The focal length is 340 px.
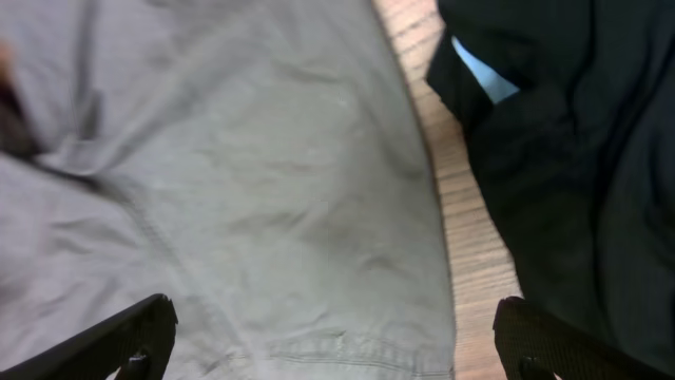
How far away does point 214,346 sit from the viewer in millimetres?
340

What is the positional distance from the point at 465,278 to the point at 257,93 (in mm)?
201

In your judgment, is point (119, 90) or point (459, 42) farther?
point (119, 90)

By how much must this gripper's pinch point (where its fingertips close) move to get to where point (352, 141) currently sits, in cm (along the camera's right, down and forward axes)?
(1.3, -6.7, 14.4)

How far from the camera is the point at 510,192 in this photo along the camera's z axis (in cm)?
22.0

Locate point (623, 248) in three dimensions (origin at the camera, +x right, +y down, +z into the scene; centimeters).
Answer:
(18.0, 3.7, 21.1)

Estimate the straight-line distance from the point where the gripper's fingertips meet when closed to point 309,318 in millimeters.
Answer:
219

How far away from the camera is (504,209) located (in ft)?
0.74

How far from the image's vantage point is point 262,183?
0.875ft

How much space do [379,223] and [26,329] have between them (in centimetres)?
46.4

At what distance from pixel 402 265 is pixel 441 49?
15.2 centimetres

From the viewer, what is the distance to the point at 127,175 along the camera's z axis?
29.8 cm

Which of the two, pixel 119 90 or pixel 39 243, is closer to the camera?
pixel 119 90

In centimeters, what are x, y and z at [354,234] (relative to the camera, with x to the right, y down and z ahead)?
(1.6, 3.5, 26.1)

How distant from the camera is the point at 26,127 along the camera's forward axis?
0.31 meters

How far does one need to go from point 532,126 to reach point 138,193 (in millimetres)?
310

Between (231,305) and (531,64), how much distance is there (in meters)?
0.30

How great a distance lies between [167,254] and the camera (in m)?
0.32

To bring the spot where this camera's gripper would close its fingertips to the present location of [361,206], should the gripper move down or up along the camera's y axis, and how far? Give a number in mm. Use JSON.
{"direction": "up", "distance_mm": 22}

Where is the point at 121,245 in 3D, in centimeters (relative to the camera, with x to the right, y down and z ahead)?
(-20.5, 5.5, 32.7)

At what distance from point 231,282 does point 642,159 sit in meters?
0.31

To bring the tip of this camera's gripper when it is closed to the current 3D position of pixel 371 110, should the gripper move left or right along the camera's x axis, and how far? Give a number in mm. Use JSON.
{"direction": "right", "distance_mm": 25}

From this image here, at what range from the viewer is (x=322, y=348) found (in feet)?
1.00

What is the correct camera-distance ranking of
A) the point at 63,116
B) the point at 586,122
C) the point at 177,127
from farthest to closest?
1. the point at 63,116
2. the point at 177,127
3. the point at 586,122

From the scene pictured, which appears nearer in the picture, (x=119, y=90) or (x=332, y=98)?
(x=332, y=98)

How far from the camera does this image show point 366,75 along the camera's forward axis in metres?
0.22

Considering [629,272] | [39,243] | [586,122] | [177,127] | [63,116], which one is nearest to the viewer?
[586,122]
